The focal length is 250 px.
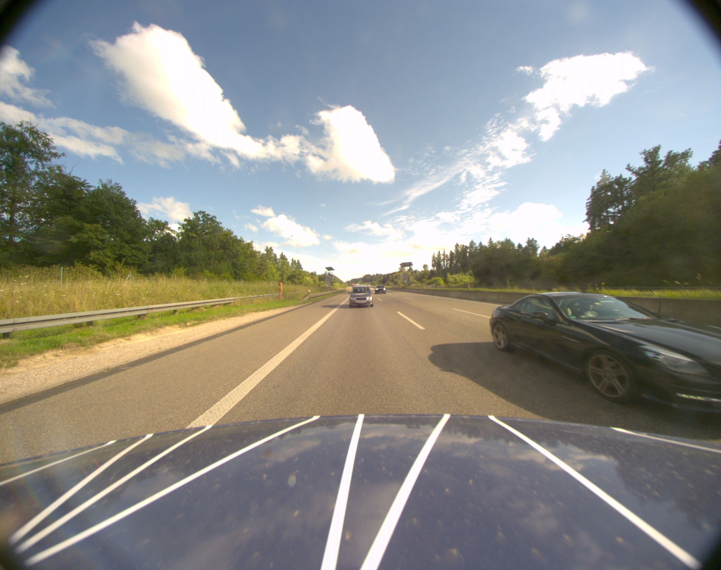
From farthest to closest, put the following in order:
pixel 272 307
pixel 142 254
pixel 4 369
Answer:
pixel 142 254 > pixel 272 307 > pixel 4 369

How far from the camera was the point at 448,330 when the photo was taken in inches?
351

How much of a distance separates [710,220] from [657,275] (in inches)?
368

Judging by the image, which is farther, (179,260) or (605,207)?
(605,207)

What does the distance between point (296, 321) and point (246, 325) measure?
234cm

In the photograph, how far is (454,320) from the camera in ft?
36.9

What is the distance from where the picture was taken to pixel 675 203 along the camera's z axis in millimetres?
25212

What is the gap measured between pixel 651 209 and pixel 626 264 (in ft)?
29.2

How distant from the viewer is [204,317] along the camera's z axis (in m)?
12.5

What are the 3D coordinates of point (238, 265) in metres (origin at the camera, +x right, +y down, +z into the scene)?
(-37.83, -6.77, 77.65)

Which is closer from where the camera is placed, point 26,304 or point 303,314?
point 26,304

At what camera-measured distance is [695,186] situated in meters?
23.8

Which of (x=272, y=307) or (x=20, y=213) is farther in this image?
(x=20, y=213)

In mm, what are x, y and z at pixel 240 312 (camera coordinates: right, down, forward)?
(-7270, 1481, 15139)

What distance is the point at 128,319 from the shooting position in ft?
29.8

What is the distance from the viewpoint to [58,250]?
1236 inches

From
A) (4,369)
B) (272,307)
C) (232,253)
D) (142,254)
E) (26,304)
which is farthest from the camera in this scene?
(232,253)

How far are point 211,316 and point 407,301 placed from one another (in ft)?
54.7

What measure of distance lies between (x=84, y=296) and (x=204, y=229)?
6847 centimetres

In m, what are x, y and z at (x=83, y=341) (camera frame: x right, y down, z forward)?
(-7.82, 1.52, 7.12)

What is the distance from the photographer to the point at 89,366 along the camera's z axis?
5.72 meters

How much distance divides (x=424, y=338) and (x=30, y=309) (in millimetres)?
13222

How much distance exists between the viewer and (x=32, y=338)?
24.2 ft
